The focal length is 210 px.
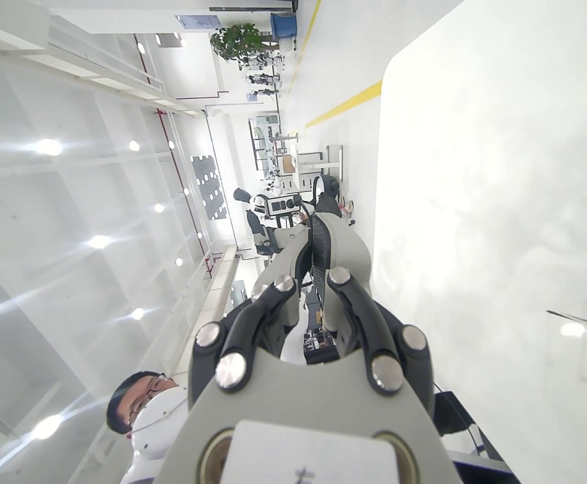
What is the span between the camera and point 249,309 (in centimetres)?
7.6

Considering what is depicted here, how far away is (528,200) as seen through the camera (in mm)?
218

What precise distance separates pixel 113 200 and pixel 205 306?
11.400 feet

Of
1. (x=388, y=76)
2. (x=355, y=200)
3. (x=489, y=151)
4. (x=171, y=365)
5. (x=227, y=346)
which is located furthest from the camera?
(x=171, y=365)

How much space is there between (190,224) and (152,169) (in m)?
1.81

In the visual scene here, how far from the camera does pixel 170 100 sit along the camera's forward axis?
209.48 inches

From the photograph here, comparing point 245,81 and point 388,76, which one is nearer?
point 388,76

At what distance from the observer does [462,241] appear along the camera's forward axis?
307 mm

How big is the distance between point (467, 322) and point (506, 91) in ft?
1.02

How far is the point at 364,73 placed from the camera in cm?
184.6

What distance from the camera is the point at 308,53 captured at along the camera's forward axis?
11.790ft

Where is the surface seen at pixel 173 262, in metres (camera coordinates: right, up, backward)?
(-3.551, -0.940, -5.241)

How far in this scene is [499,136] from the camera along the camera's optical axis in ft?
0.78

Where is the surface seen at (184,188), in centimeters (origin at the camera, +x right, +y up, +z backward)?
(-393.0, 116.9, -629.9)

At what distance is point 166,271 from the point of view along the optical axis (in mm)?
4948

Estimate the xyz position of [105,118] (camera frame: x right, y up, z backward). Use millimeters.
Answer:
(-4176, 2199, -4144)

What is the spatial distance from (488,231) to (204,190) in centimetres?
745.6

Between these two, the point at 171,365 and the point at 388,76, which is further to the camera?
the point at 171,365

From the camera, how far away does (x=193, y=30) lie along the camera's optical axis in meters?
4.06

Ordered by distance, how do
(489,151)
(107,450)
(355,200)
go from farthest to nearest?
(107,450) → (355,200) → (489,151)

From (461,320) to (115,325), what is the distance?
5.33 m

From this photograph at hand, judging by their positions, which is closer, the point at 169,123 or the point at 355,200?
the point at 355,200

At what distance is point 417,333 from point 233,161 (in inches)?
288.65
